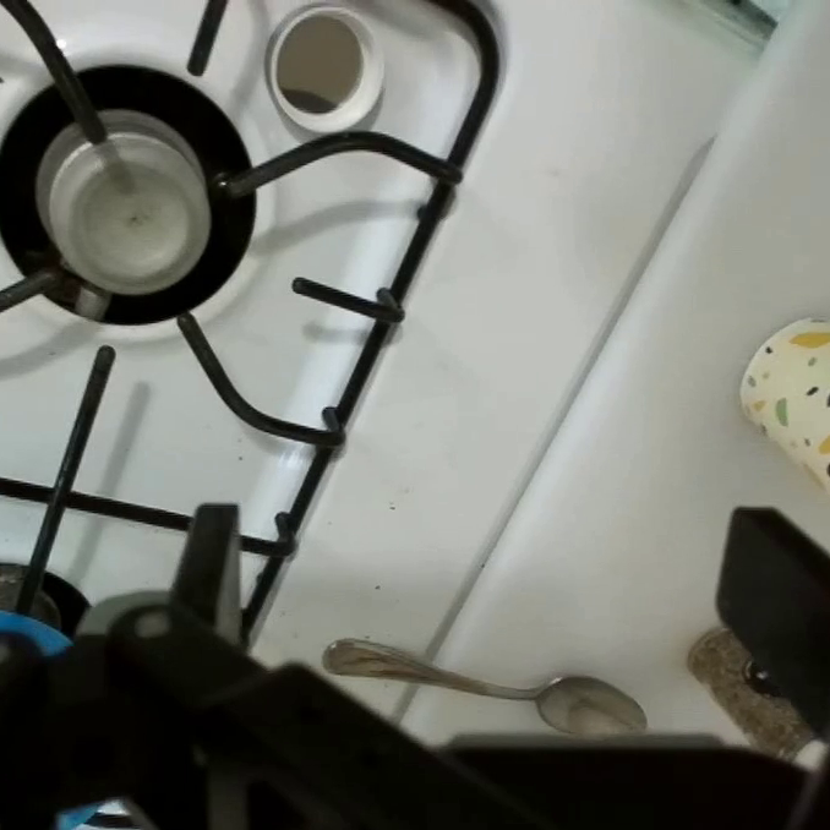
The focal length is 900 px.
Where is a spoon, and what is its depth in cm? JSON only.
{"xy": [580, 705], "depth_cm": 50.8}
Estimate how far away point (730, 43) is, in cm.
36.7
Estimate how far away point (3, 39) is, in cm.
31.6
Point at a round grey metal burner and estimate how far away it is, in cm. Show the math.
Position in the image: (119, 187)
Endpoints: (50, 236), (200, 170)
Apparent span = sqrt((200 - 50)^2 + (236 - 170)^2) = 164 px
Physical span ≈ 6.2 cm
Depth = focal length * physical span / apparent span = 900 * 6.2 / 164 = 34.0 cm
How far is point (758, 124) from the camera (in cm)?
38.4
